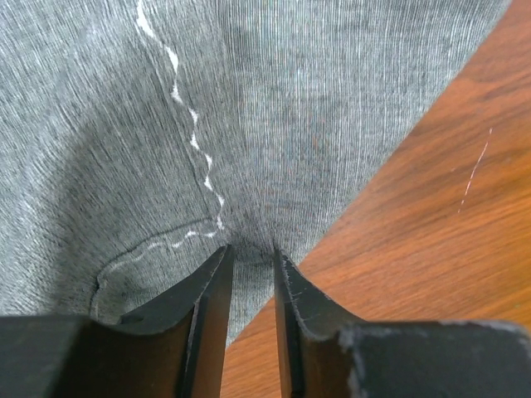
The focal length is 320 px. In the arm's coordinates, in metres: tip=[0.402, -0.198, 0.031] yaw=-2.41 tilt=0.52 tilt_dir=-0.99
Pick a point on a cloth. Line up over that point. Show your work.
Cloth: pixel (174, 130)
Where the gripper would land: (251, 241)
Error right in the image ≈ -0.033 m
Error up in the image ≈ 0.055 m
Image right, in the arm's axes = (cos(yaw), sin(yaw)) = (cos(-2.41), sin(-2.41)) = (-0.744, -0.668)
Image up, in the arm's axes = (-sin(yaw), cos(yaw)) = (0.668, -0.744)
Move = error right × image right + error up × image up = -0.033 × (-0.744, -0.668) + 0.055 × (0.668, -0.744) = (0.061, -0.019) m
Target = tip + move = (0.402, -0.198) + (0.061, -0.019) = (0.463, -0.217) m
Length of the move = √(0.061² + (-0.019)²) = 0.064 m
Already lined up (within 0.02 m)? 0.064 ≥ 0.02, so no
